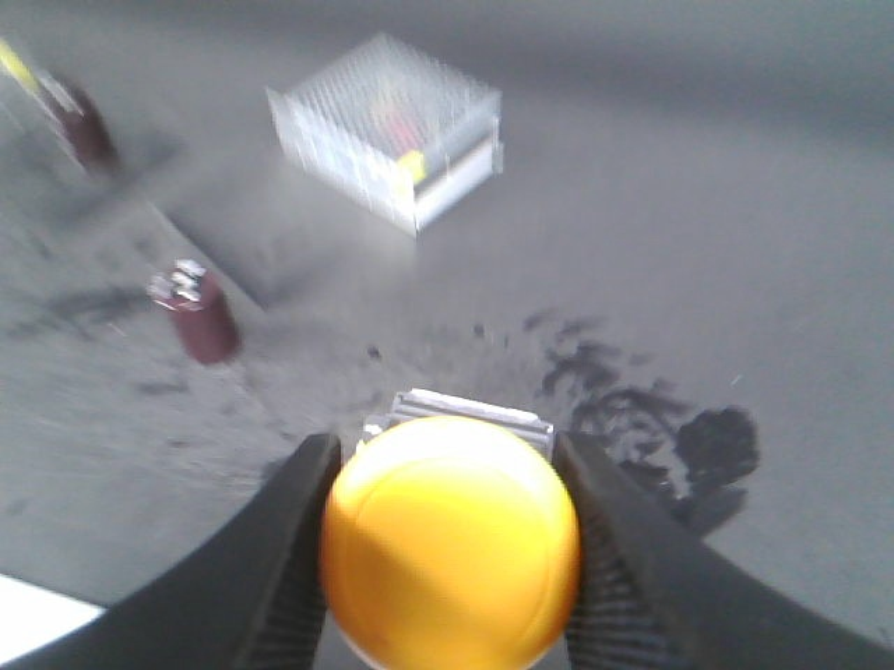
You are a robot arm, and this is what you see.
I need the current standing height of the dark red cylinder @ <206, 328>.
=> I'd say 5.0 cm.
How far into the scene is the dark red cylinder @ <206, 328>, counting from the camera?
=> It's about 35.5 cm away.
